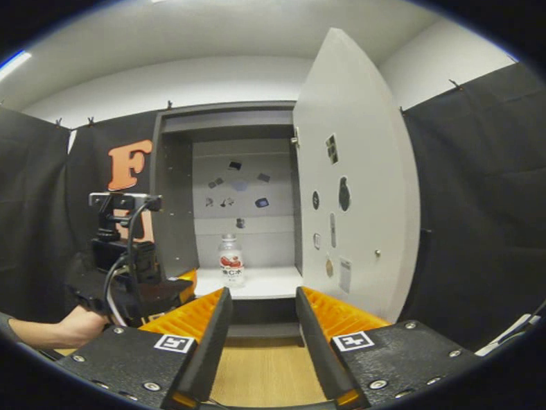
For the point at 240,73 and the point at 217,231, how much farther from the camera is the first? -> around 737 millimeters
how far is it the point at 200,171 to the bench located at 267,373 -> around 887 millimeters
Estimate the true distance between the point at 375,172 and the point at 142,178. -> around 1128 millimeters
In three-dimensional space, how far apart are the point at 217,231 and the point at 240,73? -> around 1607 millimeters
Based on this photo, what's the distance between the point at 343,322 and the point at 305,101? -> around 429 millimeters
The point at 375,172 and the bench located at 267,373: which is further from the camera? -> the bench located at 267,373
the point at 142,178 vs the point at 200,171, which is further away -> the point at 142,178
